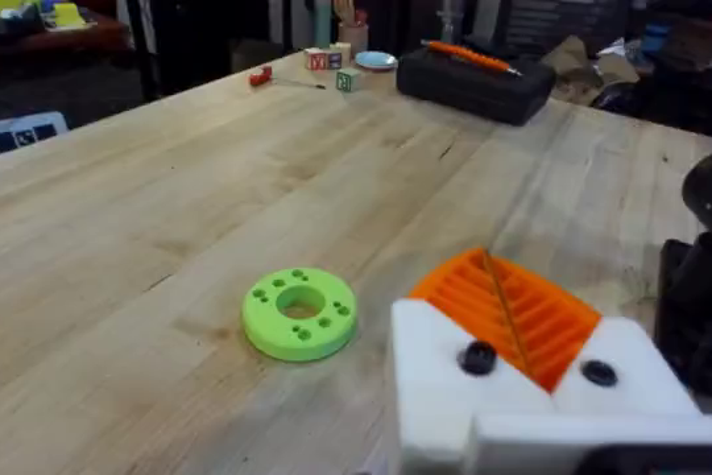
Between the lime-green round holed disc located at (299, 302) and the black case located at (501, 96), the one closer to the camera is the lime-green round holed disc.
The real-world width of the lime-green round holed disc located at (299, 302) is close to 3.3 inches.
